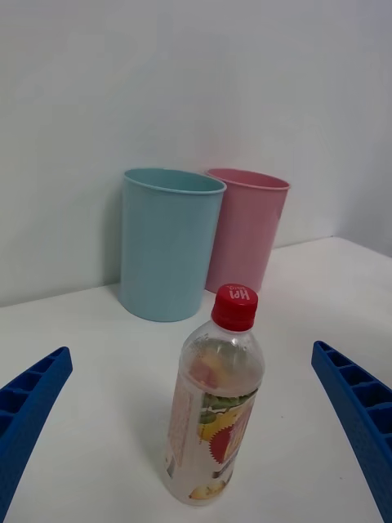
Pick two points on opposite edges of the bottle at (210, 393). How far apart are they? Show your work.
Real size ≈ 6.2 cm
Edge pixels: (176, 383), (252, 405)
Size in the image = √((252 − 176)² + (405 − 383)²) = 79 px
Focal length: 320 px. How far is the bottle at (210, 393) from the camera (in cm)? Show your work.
Distance = focal length × real size / size in the image = 320 × 6.2 / 79 = 25.1 cm
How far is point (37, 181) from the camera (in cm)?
46.7
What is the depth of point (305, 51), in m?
0.659
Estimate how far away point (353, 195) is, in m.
1.026
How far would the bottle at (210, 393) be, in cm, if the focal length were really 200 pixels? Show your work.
Distance = focal length × real size / size in the image = 200 × 6.2 / 79 = 15.7 cm
